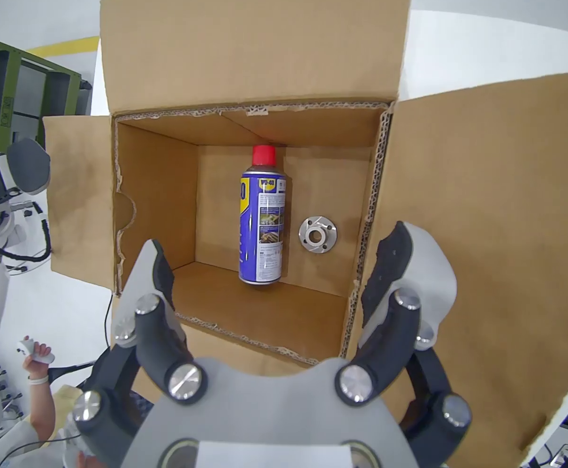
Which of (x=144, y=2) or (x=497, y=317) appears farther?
(x=144, y=2)

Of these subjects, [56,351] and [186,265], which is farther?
[56,351]

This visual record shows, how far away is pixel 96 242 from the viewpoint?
0.931ft

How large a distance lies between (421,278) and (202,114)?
0.227m

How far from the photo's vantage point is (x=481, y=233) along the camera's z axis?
11.5cm

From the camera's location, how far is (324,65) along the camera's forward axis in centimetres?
15.6

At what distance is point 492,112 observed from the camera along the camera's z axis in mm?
106

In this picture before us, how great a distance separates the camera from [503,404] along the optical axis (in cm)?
11.1

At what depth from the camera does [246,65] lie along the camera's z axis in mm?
173

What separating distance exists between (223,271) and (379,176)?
312 millimetres

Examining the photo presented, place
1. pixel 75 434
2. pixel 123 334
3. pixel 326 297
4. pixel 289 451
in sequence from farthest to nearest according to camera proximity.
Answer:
1. pixel 75 434
2. pixel 326 297
3. pixel 123 334
4. pixel 289 451

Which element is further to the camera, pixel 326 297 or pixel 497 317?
pixel 326 297

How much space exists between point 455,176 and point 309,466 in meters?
0.146

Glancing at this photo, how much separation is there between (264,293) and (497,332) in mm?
267

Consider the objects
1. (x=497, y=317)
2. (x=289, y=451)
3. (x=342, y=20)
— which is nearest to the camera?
(x=289, y=451)

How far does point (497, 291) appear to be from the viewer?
0.361 feet

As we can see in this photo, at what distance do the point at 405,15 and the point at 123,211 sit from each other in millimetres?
348

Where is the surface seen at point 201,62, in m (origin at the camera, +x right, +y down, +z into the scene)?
(-0.073, -0.151, 0.185)

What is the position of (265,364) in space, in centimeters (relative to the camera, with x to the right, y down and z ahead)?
(-2.0, 13.0, 22.4)

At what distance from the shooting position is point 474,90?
0.367 ft

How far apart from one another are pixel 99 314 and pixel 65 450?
3.790 ft

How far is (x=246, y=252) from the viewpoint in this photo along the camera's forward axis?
12.62 inches

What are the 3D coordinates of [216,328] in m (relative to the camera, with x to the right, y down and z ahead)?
(-0.076, 0.104, 0.248)
